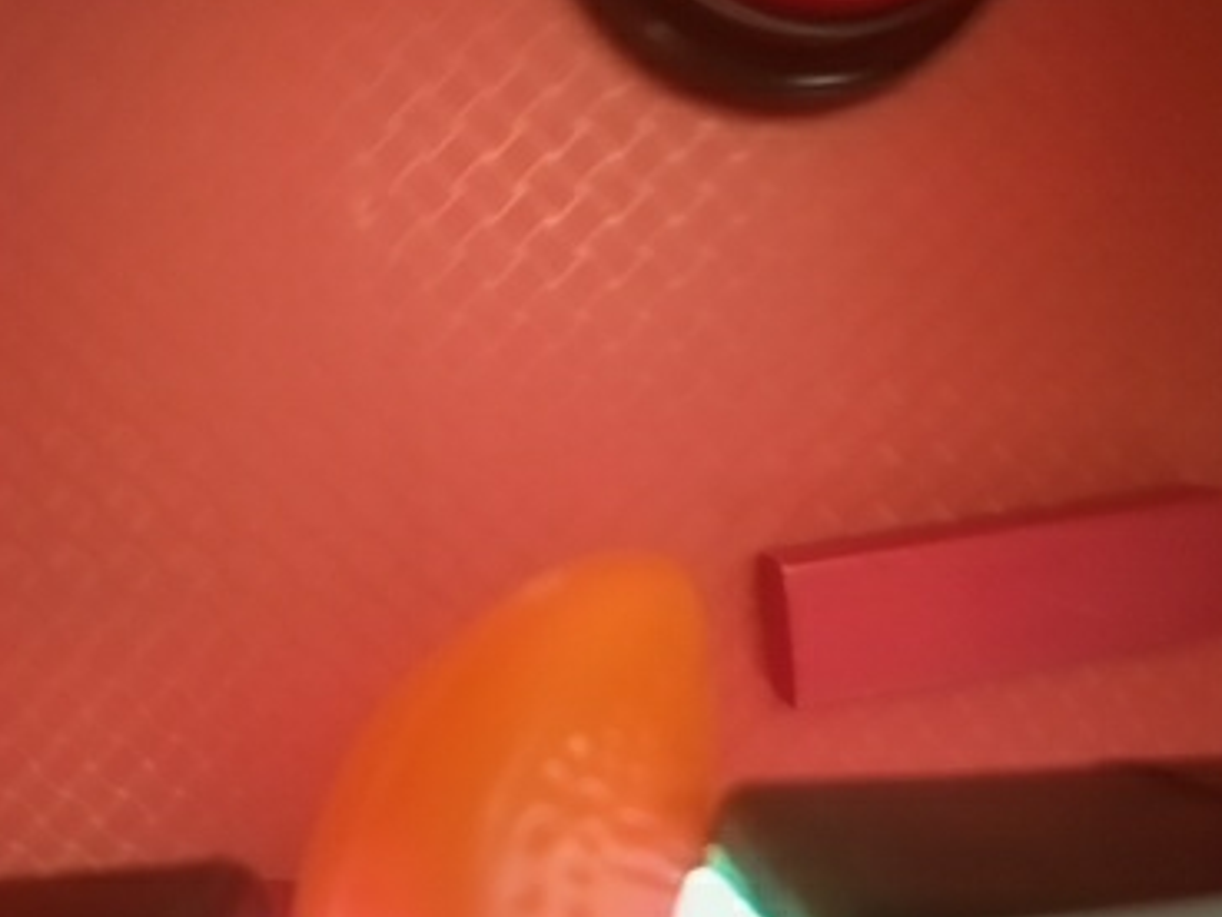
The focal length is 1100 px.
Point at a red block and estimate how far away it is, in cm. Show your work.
Position in the image: (1007, 596)
Edge pixels: (992, 519), (1016, 677)
Apparent span = √((1016 - 992)² + (677 - 519)²) = 160 px
Physical span ≈ 3.0 cm
Depth = focal length · physical span / apparent span = 1100 · 3.0 / 160 = 20.6 cm
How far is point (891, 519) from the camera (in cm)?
21.1
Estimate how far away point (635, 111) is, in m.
0.200
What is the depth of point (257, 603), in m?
0.210
